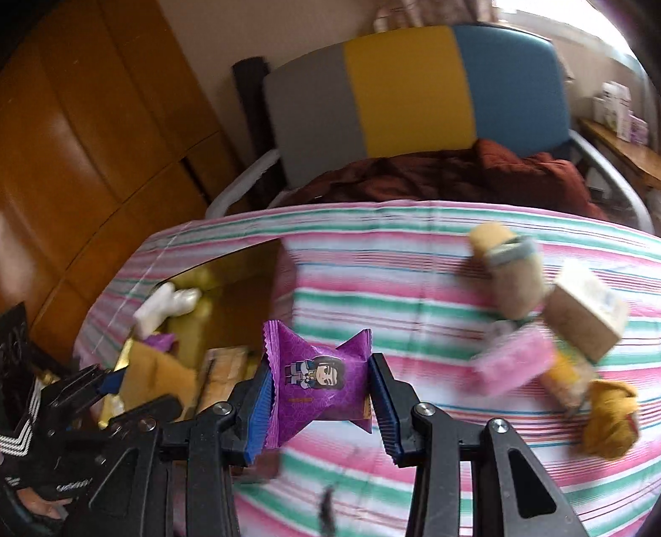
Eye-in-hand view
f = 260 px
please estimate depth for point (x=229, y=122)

1255 millimetres

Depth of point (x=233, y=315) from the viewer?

335 millimetres

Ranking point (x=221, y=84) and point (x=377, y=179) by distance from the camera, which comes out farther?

point (x=221, y=84)

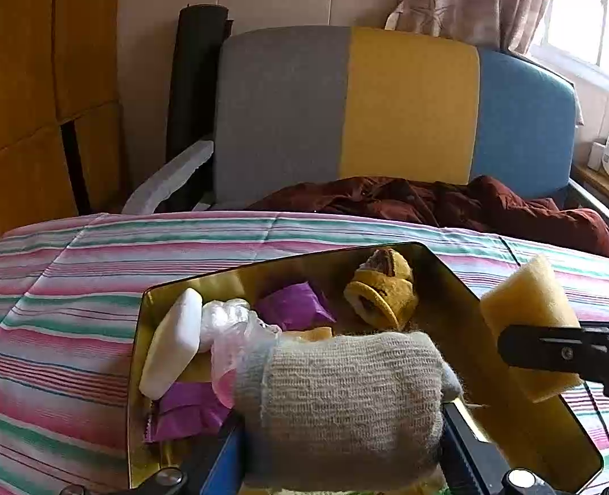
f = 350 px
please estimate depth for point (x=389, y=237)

459 millimetres

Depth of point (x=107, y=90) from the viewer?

1097 millimetres

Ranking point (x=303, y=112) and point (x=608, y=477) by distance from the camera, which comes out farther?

point (x=303, y=112)

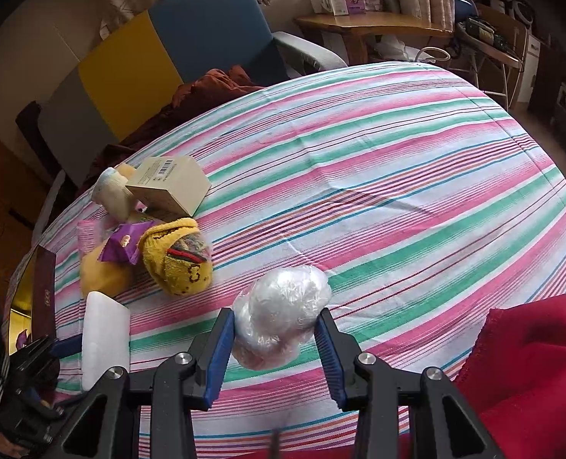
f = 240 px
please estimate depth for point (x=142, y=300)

212 millimetres

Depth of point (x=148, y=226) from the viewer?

216 millimetres

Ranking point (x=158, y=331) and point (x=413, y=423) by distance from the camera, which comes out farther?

point (x=158, y=331)

